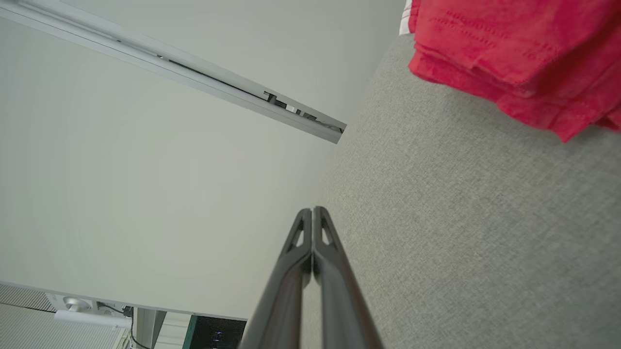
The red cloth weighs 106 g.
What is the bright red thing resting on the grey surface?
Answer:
It is a piece of folded fabric, or a few pieces stacked together.
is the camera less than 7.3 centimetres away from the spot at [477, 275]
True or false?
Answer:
False
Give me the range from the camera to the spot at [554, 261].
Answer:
10.5 centimetres
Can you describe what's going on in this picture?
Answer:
A gripper with two dark, slim fingers held close together points over a grey textured surface. Folded red cloth lies at the upper right, while large pale panels with a slotted rail fill the left side. Some cables and equipment are visible in the lower left corner.
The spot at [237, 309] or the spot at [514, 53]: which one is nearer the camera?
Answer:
The spot at [514, 53]
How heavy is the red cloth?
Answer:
The red cloth weighs 106 g.
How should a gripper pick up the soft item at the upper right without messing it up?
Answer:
Slide one finger under the whole stack and pinch it gently so that the layers stay together.
